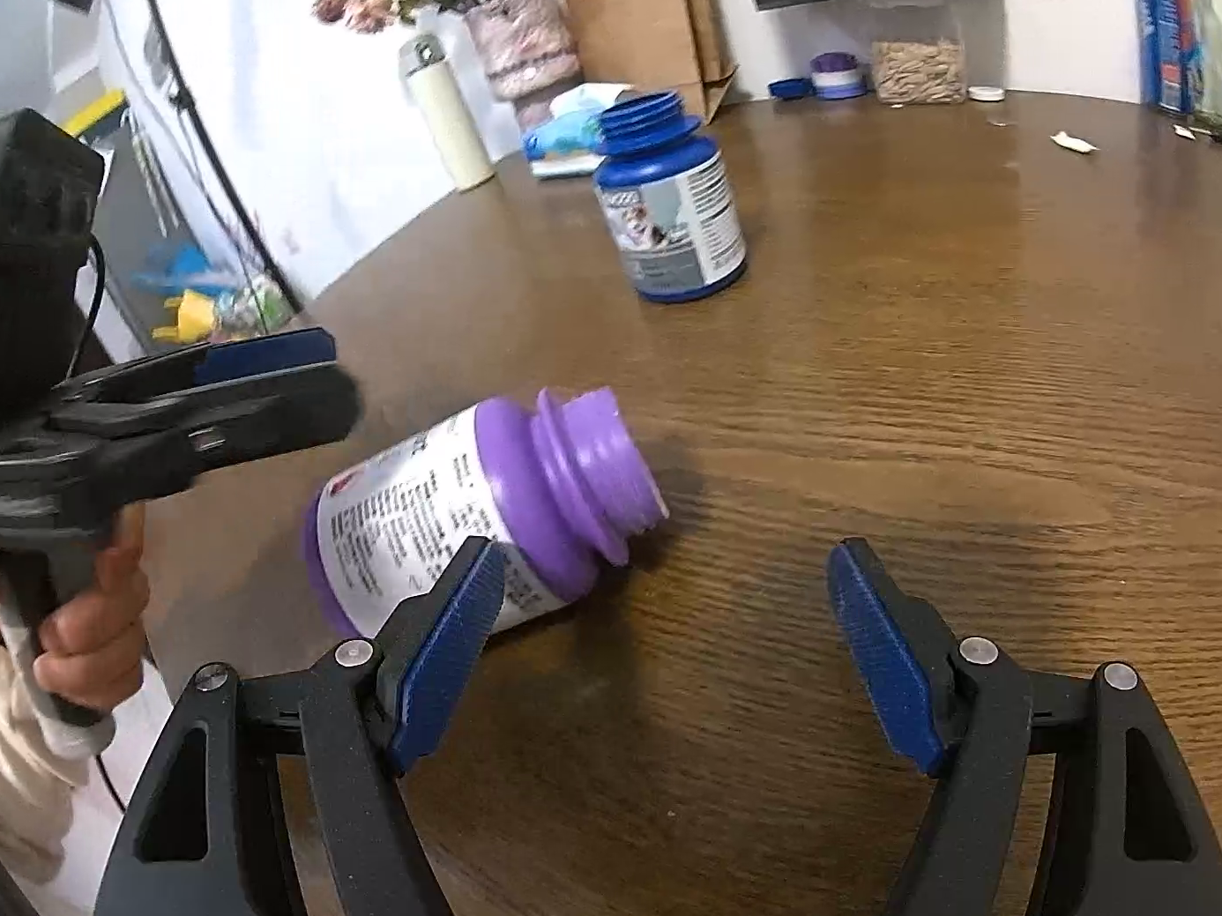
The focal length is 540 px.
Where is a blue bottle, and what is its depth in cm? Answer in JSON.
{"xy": [662, 187], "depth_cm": 23.0}
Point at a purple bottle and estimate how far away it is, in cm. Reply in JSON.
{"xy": [554, 481], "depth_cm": 12.7}
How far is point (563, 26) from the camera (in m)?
0.592
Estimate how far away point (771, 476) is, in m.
0.176
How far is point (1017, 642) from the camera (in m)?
0.107
